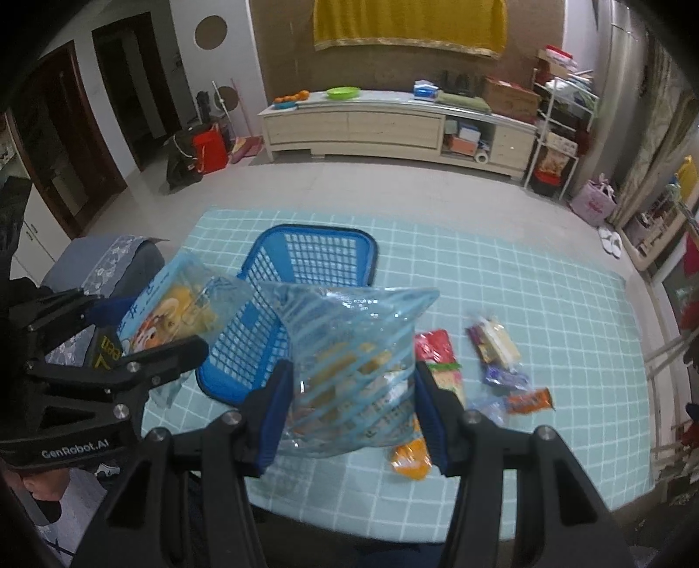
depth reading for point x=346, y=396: 0.09 m
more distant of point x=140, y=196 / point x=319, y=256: point x=140, y=196
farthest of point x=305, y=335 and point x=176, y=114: point x=176, y=114
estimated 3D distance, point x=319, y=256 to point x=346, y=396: 0.31 m
